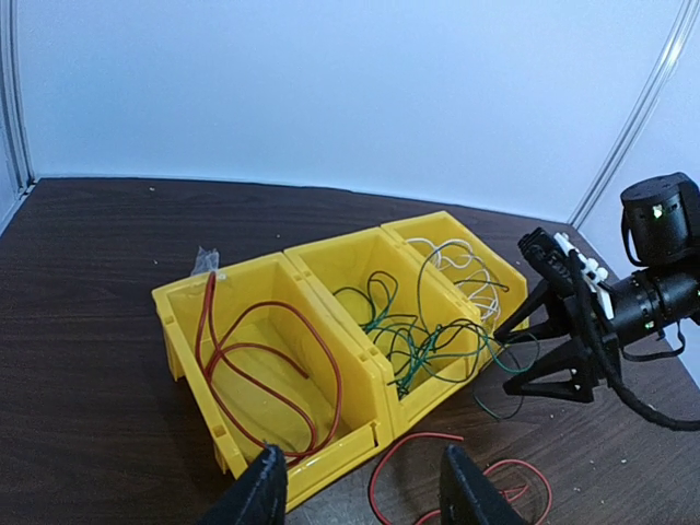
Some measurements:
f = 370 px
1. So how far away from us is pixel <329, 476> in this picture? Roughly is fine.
About 23 cm
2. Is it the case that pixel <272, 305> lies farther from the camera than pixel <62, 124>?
No
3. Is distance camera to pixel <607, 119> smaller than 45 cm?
No
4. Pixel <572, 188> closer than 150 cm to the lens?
Yes
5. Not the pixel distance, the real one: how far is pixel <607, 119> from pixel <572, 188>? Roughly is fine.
About 19 cm
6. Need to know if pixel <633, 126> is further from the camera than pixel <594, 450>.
Yes
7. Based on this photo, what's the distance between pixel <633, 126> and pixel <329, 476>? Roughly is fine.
About 93 cm
